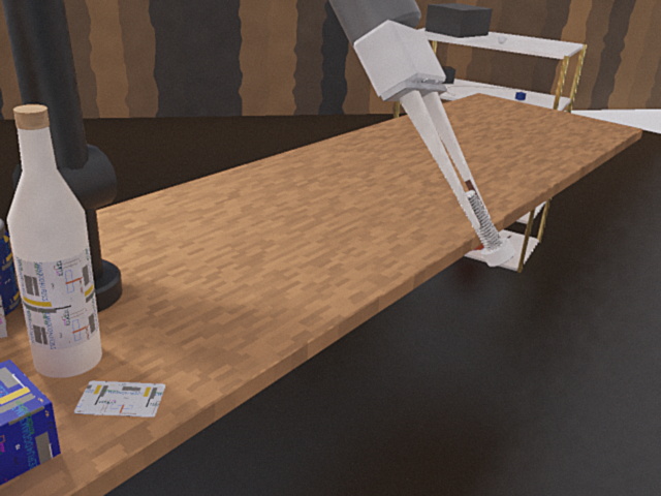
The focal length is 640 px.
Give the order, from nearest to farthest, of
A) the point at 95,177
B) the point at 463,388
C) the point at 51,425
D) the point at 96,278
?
the point at 51,425
the point at 95,177
the point at 96,278
the point at 463,388

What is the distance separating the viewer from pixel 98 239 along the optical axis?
85.4cm

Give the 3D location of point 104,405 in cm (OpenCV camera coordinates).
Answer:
(-24.5, 17.1, 69.7)

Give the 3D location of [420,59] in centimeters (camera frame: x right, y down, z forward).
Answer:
(7.2, -14.9, 50.9)

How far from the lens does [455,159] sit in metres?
0.548

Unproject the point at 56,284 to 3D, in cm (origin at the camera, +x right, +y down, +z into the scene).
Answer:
(-29.1, 3.9, 68.2)

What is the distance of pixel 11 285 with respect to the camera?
830 millimetres

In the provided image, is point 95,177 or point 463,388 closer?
point 95,177

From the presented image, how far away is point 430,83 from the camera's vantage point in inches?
21.11

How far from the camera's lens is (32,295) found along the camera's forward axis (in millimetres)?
686

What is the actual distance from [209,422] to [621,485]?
118.6 cm

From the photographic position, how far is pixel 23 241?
0.657 m

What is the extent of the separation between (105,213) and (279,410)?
0.759m

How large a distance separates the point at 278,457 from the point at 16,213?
1.029 metres

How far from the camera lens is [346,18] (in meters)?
0.516

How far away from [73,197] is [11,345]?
0.757ft

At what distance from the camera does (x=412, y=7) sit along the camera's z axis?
0.508m

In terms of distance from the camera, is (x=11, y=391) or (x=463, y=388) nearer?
(x=11, y=391)

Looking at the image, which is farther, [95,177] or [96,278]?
[96,278]

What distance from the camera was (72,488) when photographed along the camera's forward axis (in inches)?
23.49

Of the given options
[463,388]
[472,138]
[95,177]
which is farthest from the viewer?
[463,388]

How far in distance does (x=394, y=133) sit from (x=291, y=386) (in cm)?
73.1

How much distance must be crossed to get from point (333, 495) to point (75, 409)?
87.1 cm
